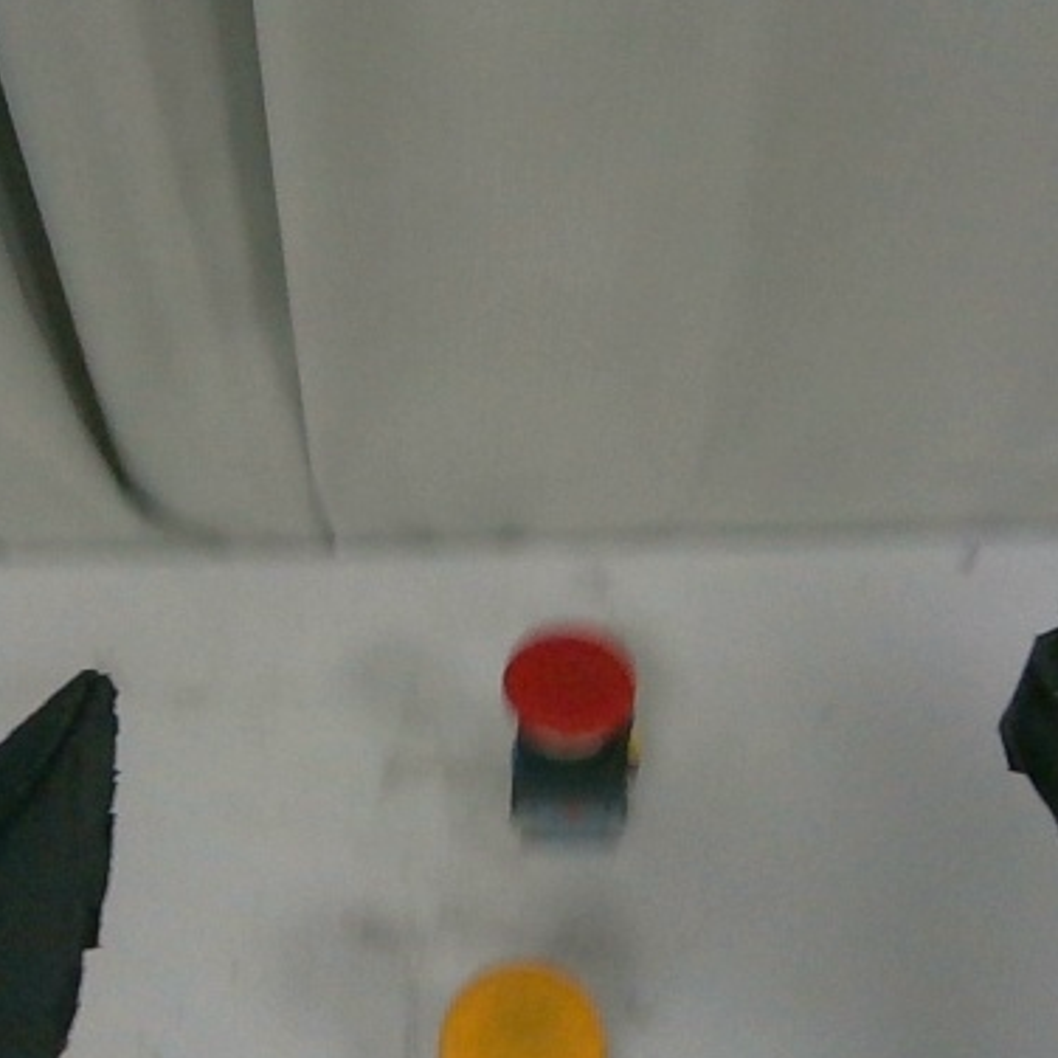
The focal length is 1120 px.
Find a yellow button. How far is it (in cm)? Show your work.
Pixel: (519, 1031)
Edge pixels: (443, 1024), (600, 1024)
Size in pixels = 600 - 443 = 157 px
Actual size ≈ 3.6 cm
Depth = focal length * actual size / size in pixels = 1120 * 3.6 / 157 = 25.7 cm
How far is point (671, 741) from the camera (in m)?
0.39
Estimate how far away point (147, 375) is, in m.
0.36
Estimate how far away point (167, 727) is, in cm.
40.5
